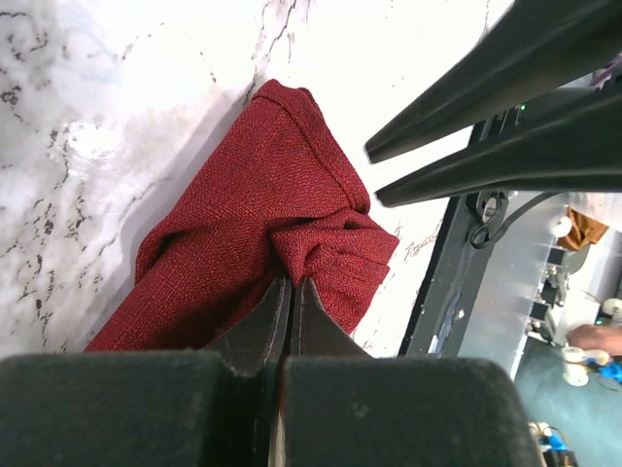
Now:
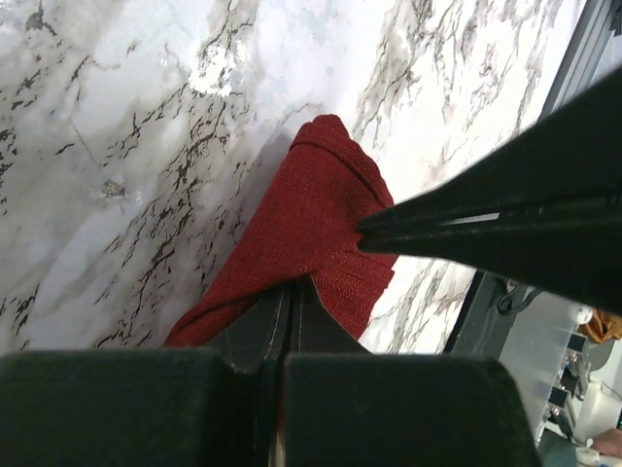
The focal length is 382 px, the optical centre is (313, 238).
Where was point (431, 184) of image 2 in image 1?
[379, 116]
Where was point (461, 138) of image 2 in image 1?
[413, 52]
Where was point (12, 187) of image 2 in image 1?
out of view
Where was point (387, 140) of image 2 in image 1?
[308, 66]
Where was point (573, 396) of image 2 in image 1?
[553, 305]
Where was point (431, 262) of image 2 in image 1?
[391, 210]
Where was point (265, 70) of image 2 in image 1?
out of view
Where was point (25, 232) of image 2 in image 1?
out of view
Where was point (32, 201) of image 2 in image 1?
out of view
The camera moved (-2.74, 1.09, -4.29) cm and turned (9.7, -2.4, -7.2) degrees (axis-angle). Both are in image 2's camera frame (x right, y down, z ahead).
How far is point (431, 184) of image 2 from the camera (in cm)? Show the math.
In image 1: (379, 116)
Lens distortion: small
Corrected for the turn = (379, 116) rotated by (-9.7, 2.4, 7.2) degrees = (403, 193)
Disparity in x = 403 - 431 = -28 px
Pixels from centre = 403 - 313 = 90 px
Depth = (focal length × move right - pixels from centre × move ahead) / disparity = (382 × (-2.74) - 90 × (-4.29)) / (-28) = (-1046.68 - (-386.1)) / (-28) = -660.58 / (-28) = 23.6 cm
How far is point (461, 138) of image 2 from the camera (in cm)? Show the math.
In image 1: (413, 52)
Lens distortion: small
Corrected for the turn = (413, 52) rotated by (-9.7, 2.4, 7.2) degrees = (441, 139)
Disparity in x = 441 - 461 = -20 px
Pixels from centre = 441 - 313 = 128 px
Depth = (focal length × move right - pixels from centre × move ahead) / disparity = (382 × (-2.74) - 128 × (-4.29)) / (-20) = (-1046.68 - (-549.12)) / (-20) = -497.56 / (-20) = 24.9 cm
